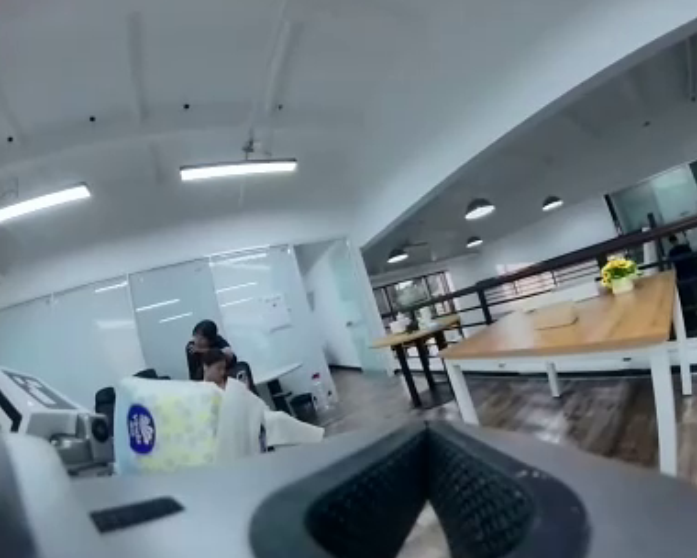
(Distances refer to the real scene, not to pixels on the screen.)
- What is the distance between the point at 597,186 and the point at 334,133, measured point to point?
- 239.7 inches
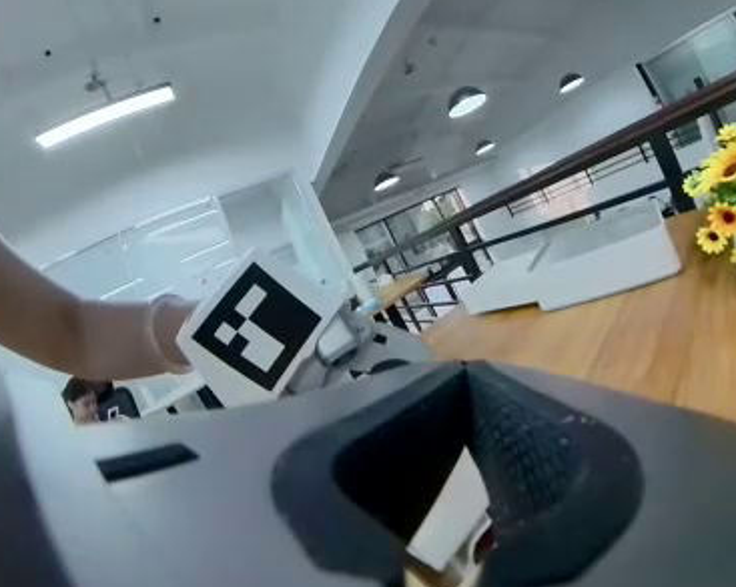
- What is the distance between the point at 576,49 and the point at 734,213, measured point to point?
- 267.7 inches
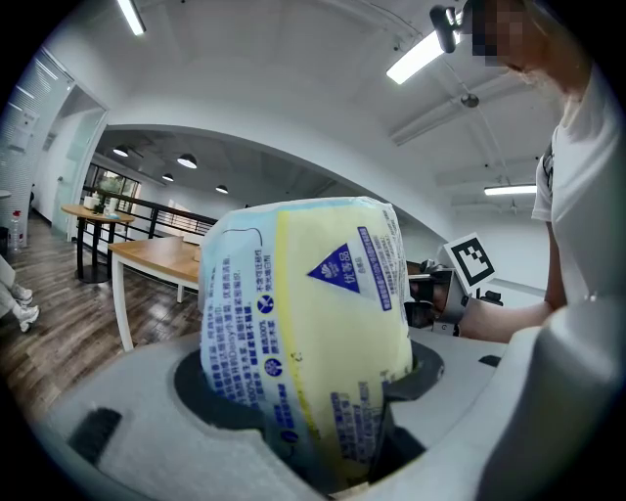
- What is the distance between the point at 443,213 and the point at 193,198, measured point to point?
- 374.3 inches
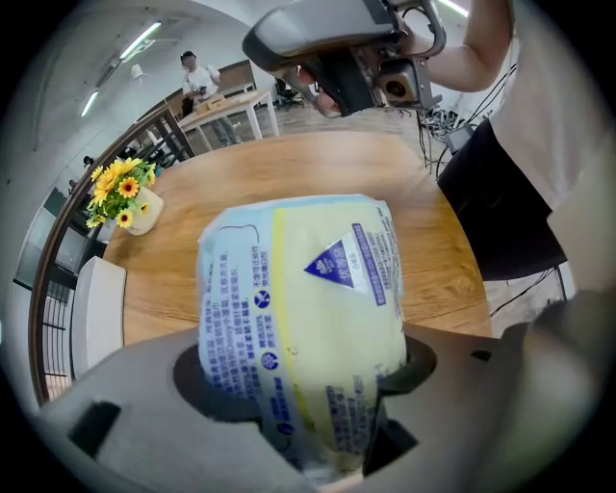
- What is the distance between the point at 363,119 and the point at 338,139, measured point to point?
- 85.5 inches
